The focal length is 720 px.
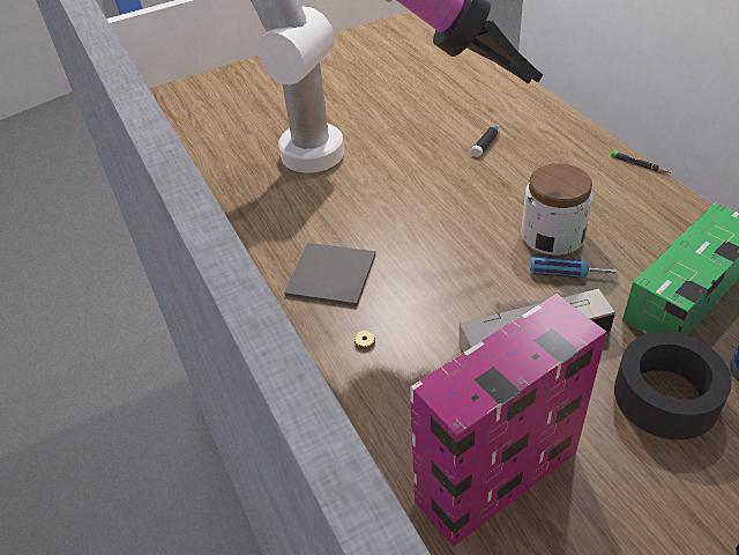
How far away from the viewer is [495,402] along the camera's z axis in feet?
1.94

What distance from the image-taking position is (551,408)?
2.165ft

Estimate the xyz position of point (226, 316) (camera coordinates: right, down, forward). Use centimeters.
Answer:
(-5.1, 1.4, 25.8)

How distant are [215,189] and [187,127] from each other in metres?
0.20

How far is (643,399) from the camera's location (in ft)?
2.51

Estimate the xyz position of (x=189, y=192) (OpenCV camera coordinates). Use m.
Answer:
(-0.078, -0.037, 0.311)

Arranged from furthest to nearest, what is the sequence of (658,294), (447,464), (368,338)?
1. (368,338)
2. (658,294)
3. (447,464)

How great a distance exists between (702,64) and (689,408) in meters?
0.82

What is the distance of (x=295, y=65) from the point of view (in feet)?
3.38

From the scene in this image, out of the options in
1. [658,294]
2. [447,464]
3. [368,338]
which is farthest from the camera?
[368,338]

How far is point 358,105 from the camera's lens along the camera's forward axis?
130.2 cm

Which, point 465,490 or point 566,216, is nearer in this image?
point 465,490

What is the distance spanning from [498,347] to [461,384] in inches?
2.06

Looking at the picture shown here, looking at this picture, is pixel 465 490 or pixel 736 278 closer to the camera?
pixel 465 490

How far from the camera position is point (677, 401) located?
2.491 feet

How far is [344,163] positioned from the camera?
1180mm

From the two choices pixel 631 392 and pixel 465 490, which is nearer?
pixel 465 490

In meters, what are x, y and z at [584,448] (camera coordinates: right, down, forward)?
(0.235, 0.185, 0.782)

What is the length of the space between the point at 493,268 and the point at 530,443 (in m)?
0.35

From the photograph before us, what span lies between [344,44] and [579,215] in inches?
28.92

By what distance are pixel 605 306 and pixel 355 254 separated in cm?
34.5

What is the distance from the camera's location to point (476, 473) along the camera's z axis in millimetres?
640

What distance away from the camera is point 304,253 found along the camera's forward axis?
102.1 centimetres
